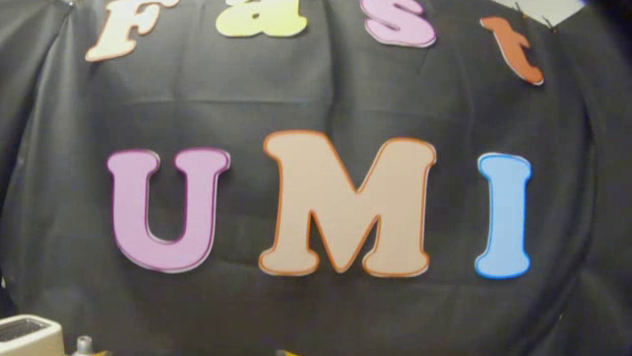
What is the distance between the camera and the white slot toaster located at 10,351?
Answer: 23.7 cm
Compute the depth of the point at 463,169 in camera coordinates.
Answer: 67.0 cm
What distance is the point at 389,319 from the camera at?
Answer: 61.5 cm
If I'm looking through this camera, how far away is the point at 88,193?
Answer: 61.0 cm
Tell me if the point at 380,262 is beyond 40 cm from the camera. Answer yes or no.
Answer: Yes
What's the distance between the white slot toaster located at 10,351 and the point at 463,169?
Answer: 92.6 cm
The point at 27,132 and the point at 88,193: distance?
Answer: 31.9 cm
